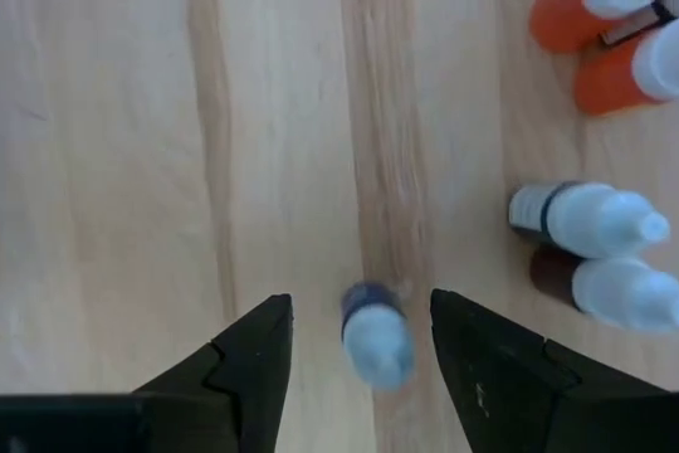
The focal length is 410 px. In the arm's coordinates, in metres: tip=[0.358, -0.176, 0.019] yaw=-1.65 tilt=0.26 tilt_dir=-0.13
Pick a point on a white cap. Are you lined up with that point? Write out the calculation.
White cap: at (633, 296)
Going straight down, the gripper lands at: (358, 301)
Gap right in the picture: about 0.059 m
Gap up in the picture: about 0.007 m
Picture right, in the arm's axes = (cos(yaw), sin(yaw)) = (cos(-1.65), sin(-1.65)) = (-0.079, -0.997)
Picture up, in the arm's axes = (-sin(yaw), cos(yaw)) = (0.997, -0.079)
Move = gap right * picture right + gap up * picture up = 0.059 * (-0.079, -0.997) + 0.007 * (0.997, -0.079) = (0.002, -0.059) m
Goal = tip + move = (0.358, -0.176) + (0.002, -0.059) = (0.360, -0.235) m
Length of the move = sqrt(0.002^2 + (-0.059)^2) = 0.059 m
Lined up (within 0.02 m)? 0.059 >= 0.02, so no
